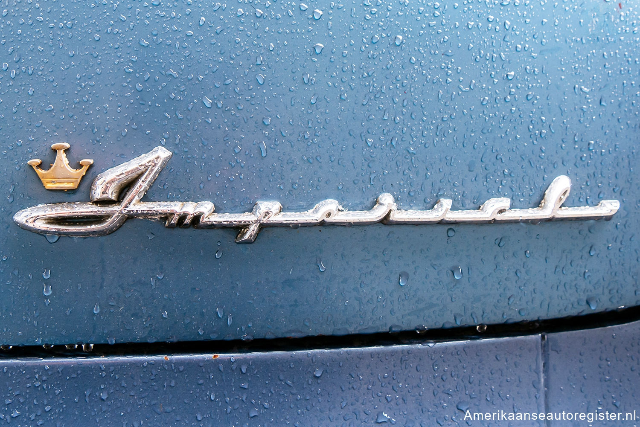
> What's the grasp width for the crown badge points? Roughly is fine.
Around 1 inch, I'd say.
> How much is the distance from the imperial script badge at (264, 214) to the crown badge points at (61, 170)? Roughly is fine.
Straight line: 4 inches.
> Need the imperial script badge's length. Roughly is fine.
My estimate is 11 inches.
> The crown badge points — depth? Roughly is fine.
It's roughly 9 inches from the lens.
